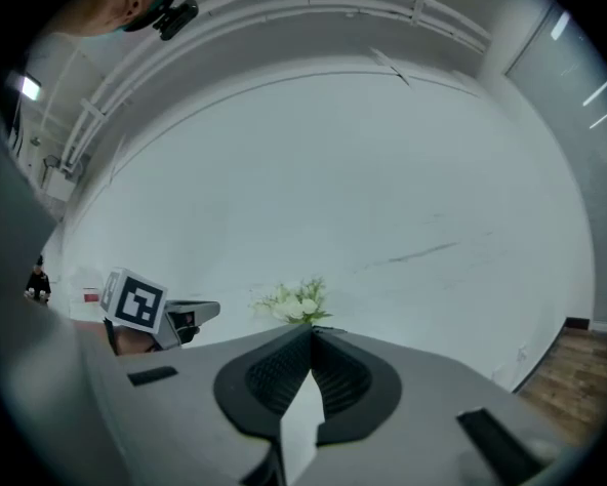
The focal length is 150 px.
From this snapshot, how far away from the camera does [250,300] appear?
502mm

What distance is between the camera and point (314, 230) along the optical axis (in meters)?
0.528

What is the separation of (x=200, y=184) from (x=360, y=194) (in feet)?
2.388

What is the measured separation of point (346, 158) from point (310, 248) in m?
0.399

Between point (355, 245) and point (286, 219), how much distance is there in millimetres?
255

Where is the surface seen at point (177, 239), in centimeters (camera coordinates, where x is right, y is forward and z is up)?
(-58.2, 61.4, 2.1)

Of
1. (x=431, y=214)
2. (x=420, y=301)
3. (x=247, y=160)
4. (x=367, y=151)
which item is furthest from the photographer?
(x=247, y=160)

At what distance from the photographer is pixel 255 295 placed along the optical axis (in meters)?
0.504

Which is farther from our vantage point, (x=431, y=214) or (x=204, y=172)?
(x=204, y=172)

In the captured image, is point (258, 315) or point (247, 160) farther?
point (247, 160)

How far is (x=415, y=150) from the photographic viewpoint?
0.549 meters

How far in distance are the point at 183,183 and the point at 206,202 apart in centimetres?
25.6

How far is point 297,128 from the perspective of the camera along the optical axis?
64.7 centimetres

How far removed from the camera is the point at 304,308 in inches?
13.49

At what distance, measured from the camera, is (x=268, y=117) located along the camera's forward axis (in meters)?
0.695

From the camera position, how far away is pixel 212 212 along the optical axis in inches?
23.95

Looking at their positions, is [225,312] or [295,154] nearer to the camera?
[225,312]

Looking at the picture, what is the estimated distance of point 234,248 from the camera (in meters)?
0.555

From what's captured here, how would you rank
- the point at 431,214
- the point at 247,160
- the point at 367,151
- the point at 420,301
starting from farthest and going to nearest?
the point at 247,160 → the point at 367,151 → the point at 431,214 → the point at 420,301

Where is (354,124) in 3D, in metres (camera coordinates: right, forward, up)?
(0.233, 0.613, 0.564)

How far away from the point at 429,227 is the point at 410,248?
0.123m

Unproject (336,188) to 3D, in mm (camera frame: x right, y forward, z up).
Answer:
(122, 552, 205)

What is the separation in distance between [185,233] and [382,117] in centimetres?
110.2
